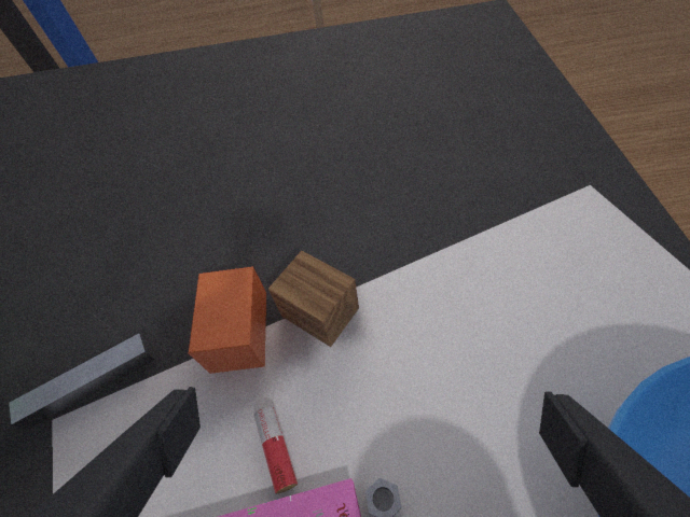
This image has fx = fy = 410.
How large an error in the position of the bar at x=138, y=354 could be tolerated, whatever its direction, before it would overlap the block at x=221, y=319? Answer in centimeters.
4.5 cm
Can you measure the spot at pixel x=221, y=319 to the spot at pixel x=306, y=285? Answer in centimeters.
6.2 cm
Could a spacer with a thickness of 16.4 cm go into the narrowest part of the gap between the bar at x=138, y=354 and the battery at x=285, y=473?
No
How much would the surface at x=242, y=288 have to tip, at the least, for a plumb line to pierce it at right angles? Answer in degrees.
0°
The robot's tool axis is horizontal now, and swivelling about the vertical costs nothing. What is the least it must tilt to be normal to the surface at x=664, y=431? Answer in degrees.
49°
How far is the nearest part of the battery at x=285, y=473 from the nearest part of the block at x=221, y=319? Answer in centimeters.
3.2 cm
